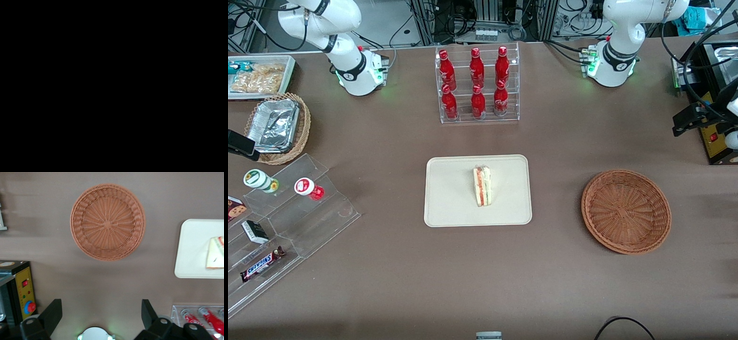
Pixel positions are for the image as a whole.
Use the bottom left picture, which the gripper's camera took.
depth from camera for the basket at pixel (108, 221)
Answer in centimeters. 56.3
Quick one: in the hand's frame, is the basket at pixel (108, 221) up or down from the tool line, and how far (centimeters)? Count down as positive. -13.6
